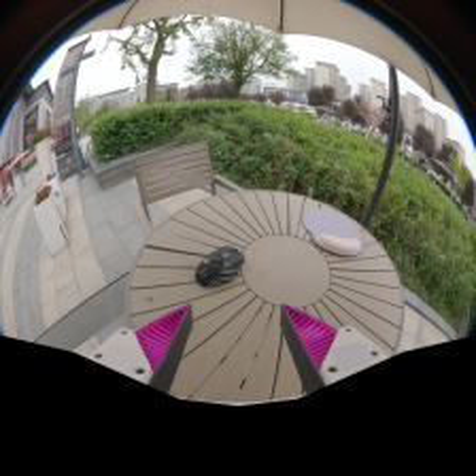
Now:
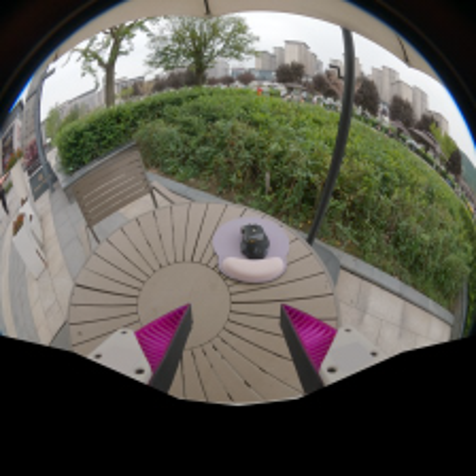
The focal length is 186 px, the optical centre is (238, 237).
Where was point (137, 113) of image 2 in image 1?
[180, 115]
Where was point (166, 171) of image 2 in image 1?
hidden
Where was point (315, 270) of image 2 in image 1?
[380, 254]
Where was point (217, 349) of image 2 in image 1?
[327, 306]
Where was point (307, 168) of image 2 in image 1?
[348, 186]
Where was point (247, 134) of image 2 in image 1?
[294, 150]
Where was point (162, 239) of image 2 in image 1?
[254, 214]
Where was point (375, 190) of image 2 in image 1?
[403, 211]
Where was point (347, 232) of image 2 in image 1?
hidden
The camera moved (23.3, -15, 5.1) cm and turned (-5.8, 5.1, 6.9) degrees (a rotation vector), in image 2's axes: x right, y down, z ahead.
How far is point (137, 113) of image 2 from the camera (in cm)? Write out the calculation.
In image 1: (180, 115)
Lens distortion: too large to triangulate
Depth by eye: about 248.9 cm
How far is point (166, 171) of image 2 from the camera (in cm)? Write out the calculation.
In image 1: hidden, so can't triangulate
Depth by eye: about 233.4 cm
